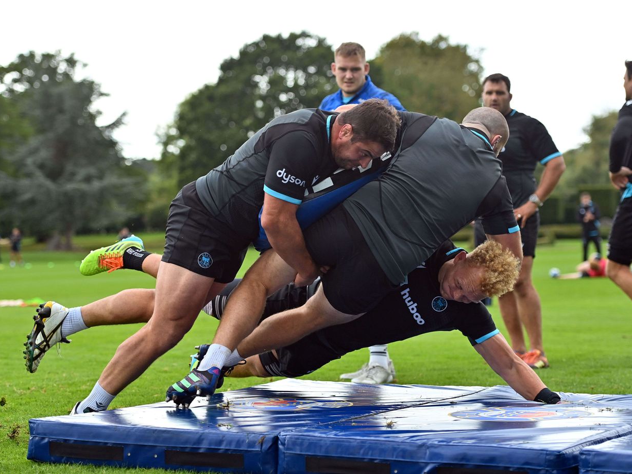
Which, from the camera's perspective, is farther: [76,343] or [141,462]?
[76,343]

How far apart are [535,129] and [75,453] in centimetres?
519

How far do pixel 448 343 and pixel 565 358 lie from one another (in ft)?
6.04

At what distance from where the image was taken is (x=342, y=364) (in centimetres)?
823

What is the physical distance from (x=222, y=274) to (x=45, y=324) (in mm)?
1450

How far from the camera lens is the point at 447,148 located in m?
4.71

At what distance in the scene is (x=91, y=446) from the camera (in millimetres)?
4116

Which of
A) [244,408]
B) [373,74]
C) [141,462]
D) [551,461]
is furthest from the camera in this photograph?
[373,74]

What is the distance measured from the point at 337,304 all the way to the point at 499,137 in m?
1.52

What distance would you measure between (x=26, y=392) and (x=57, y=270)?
85.6 feet

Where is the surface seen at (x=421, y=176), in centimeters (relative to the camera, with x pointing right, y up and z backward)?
(58, 34, -462)

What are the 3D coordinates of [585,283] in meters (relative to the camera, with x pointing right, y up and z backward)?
(6.34, -1.08, -19.56)

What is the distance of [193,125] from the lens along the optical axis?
179 feet

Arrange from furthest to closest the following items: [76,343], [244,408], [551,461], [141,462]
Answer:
[76,343], [244,408], [141,462], [551,461]

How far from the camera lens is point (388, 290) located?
15.6 ft

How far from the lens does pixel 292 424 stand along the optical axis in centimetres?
408

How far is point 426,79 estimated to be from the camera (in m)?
59.9

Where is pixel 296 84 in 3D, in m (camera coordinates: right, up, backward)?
(-1.25, 10.07, -55.12)

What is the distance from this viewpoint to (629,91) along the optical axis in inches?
324

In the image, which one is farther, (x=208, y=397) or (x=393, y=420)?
(x=208, y=397)

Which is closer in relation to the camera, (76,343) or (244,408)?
(244,408)

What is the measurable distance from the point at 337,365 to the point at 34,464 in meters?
4.33

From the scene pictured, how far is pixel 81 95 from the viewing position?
58.6 meters
